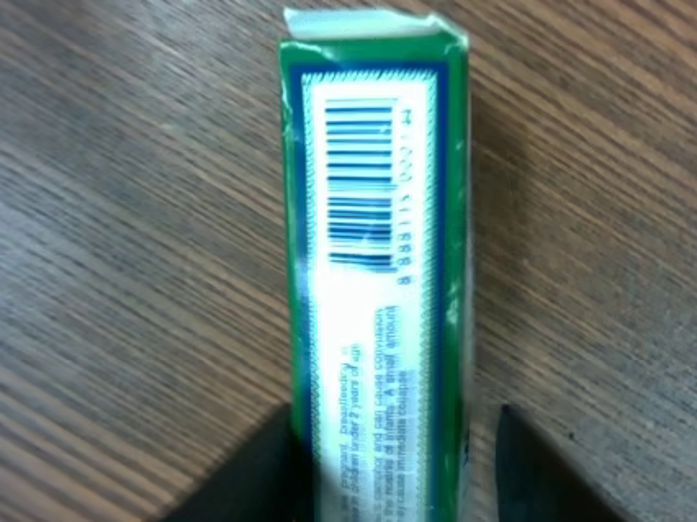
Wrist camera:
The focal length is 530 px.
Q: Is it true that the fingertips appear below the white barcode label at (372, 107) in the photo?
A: yes
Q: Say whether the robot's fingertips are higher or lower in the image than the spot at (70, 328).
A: lower
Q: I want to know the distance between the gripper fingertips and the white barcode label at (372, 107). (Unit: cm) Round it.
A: 6
